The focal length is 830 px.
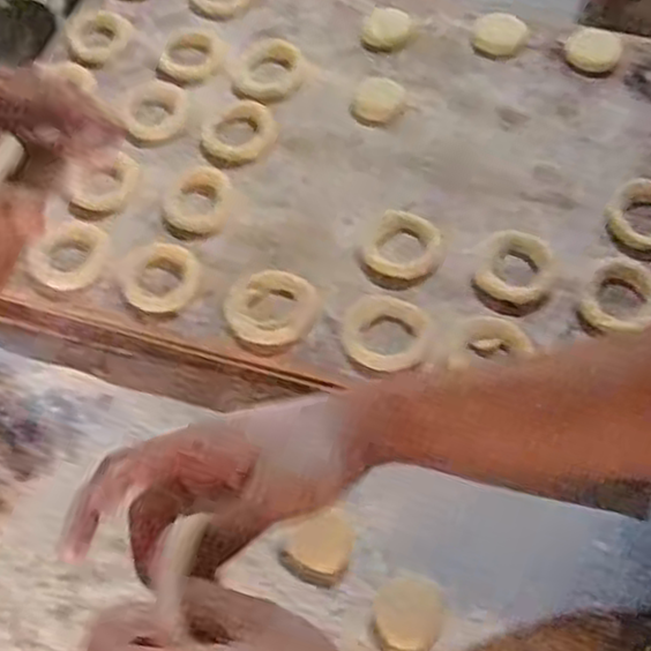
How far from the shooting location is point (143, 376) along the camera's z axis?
65.7 centimetres

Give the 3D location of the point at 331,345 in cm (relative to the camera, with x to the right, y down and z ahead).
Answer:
(0.5, 1.5, 61.8)

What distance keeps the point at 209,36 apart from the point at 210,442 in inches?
20.56

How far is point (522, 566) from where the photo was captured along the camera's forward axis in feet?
1.820

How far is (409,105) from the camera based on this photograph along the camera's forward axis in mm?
743

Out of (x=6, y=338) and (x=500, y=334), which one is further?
(x=6, y=338)

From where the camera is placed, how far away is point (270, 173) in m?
0.713

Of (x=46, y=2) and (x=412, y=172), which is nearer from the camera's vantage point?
(x=412, y=172)

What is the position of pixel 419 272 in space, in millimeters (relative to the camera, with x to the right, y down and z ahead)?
(74, -41, 644)

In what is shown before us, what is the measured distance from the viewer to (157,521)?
397mm

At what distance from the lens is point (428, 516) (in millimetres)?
578

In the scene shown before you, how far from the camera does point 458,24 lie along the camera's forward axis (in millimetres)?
783

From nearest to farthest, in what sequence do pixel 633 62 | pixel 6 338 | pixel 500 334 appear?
pixel 500 334, pixel 6 338, pixel 633 62

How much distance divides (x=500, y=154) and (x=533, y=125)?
0.148ft

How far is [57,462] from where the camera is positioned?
621mm

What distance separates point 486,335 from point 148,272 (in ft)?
0.875

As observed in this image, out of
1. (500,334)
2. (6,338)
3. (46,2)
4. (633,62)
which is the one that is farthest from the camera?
(46,2)

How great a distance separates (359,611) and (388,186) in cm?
34.3

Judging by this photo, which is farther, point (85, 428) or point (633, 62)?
point (633, 62)

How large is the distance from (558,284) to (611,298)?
0.135 ft

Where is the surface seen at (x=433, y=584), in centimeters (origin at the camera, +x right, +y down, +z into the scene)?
(7.4, 17.7, 55.3)

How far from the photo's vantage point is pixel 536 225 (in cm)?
66.7

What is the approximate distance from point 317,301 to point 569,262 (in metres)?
0.200
